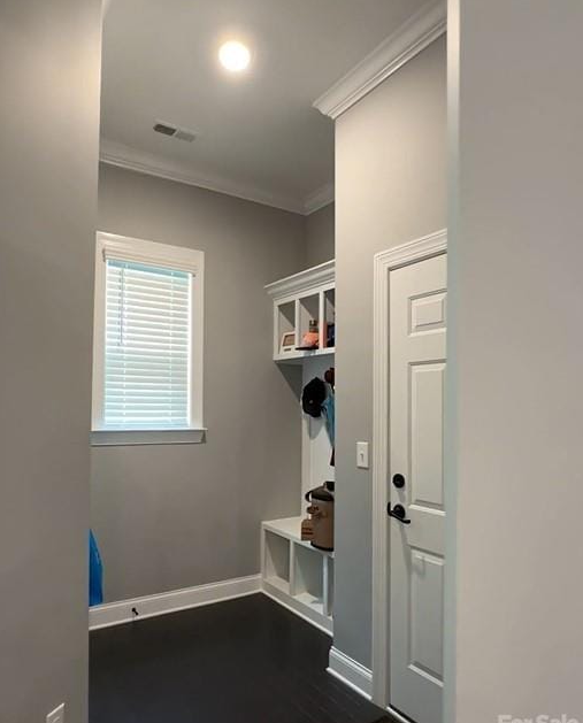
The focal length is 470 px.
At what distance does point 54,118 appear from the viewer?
152 cm

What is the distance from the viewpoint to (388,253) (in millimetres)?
2394

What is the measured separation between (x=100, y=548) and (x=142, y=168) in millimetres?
2610

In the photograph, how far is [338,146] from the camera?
9.00 feet

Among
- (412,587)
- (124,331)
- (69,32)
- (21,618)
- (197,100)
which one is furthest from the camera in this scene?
(124,331)

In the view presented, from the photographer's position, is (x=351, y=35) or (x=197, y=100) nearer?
(x=351, y=35)

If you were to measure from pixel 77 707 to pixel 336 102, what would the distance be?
303cm

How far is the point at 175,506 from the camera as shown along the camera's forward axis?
3348mm

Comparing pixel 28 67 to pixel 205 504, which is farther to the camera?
pixel 205 504

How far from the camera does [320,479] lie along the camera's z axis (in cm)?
381

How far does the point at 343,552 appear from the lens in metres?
2.60

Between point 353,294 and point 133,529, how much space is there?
214cm

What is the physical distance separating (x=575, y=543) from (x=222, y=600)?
3.13 meters

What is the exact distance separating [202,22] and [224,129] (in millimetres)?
826

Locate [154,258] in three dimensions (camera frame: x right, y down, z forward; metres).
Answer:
(-0.97, -0.73, 3.35)

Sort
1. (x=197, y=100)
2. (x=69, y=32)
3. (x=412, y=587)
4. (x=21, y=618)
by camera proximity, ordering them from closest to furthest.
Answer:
(x=21, y=618)
(x=69, y=32)
(x=412, y=587)
(x=197, y=100)

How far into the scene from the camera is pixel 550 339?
2.98 ft

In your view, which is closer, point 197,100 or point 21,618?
point 21,618

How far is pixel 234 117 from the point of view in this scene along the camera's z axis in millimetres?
2889

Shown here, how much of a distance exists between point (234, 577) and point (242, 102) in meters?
3.23

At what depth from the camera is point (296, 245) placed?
161 inches

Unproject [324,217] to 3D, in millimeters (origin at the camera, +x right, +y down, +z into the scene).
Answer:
(272, -1181, 3937)

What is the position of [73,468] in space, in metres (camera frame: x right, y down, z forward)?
(-0.74, 0.36, 1.58)
